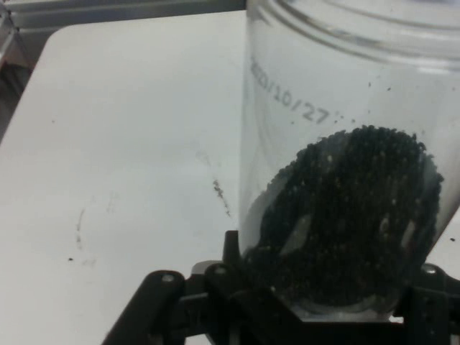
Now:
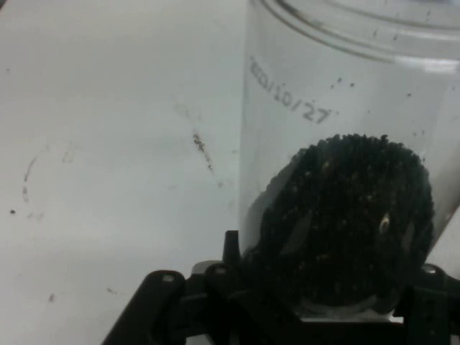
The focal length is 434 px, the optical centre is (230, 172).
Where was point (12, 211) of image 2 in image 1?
[70, 259]
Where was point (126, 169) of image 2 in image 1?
[158, 217]
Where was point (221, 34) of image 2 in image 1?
[234, 82]
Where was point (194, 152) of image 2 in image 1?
[214, 199]
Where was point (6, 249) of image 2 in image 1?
[68, 292]
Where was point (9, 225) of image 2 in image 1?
[69, 271]
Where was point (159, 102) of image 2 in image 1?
[183, 151]
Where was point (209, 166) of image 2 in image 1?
[227, 212]
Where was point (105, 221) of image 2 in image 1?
[144, 265]
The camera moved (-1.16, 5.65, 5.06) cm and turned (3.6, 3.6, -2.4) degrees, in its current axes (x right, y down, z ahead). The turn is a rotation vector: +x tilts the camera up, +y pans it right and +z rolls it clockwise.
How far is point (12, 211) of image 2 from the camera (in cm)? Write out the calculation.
In image 1: (70, 259)
Lens distortion: small
Without the rotation = (70, 259) rotated by (-3.6, -3.6, 2.4) degrees = (31, 283)
Disparity in y = 283 − 211 = 72 px
Pixels from centre = 283 − 172 = 111 px
Depth = (focal length × move down − pixels from centre × move ahead) / disparity = (434 × 5.65 − 111 × 5.06) / 72 = (2452.1 − 561.66) / 72 = 1890.44 / 72 = 26.3 cm
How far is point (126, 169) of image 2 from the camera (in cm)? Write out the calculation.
In image 1: (158, 217)
Lens distortion: small
Without the rotation = (158, 217) rotated by (-3.6, -3.6, 2.4) degrees = (126, 242)
Disparity in y = 242 − 169 = 73 px
Pixels from centre = 242 − 172 = 70 px
Depth = (focal length × move down − pixels from centre × move ahead) / disparity = (434 × 5.65 − 70 × 5.06) / 73 = (2452.1 − 354.2) / 73 = 2097.9 / 73 = 28.7 cm
